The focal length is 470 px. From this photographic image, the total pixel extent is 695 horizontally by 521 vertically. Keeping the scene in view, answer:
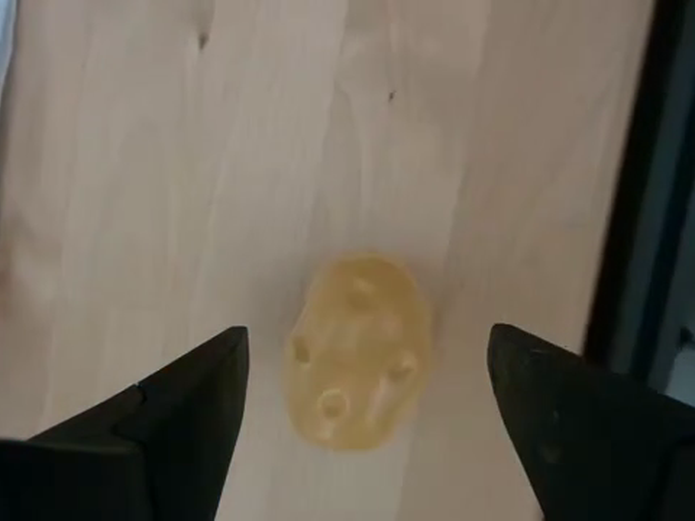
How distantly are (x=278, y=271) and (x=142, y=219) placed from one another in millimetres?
52

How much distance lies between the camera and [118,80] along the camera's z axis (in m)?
0.16

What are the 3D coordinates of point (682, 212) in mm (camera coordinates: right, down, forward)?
(99, -14, 145)

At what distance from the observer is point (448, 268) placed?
156 millimetres

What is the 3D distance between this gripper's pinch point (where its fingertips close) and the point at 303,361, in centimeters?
3.0

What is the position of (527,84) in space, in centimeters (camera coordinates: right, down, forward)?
(5.6, -5.5, 15.2)

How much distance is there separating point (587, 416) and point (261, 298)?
0.356 feet

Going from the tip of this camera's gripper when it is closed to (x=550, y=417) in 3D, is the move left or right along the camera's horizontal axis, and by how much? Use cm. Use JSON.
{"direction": "right", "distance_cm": 3.3}

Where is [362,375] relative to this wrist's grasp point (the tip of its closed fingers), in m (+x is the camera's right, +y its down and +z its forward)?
(0.002, 0.011, 0.016)

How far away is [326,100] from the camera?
155 mm

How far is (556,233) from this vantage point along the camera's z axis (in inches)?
6.05

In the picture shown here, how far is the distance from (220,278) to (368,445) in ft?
0.24

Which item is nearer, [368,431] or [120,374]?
[368,431]

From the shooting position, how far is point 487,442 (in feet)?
0.52

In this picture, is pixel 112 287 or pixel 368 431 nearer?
pixel 368 431

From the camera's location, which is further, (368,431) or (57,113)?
(57,113)

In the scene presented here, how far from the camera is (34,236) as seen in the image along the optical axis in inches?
6.33

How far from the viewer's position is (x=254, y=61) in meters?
0.15

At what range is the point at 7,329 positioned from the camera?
0.16 meters

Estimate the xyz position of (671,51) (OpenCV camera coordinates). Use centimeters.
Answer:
(9.5, -6.1, 14.4)

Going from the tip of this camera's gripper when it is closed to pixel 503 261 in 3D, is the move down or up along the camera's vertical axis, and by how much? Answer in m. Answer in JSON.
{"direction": "up", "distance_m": 0.020}

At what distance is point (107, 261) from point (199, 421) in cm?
10.4

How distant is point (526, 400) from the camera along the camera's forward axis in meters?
0.09

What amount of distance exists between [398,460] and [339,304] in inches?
2.60

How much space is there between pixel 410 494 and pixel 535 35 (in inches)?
6.11
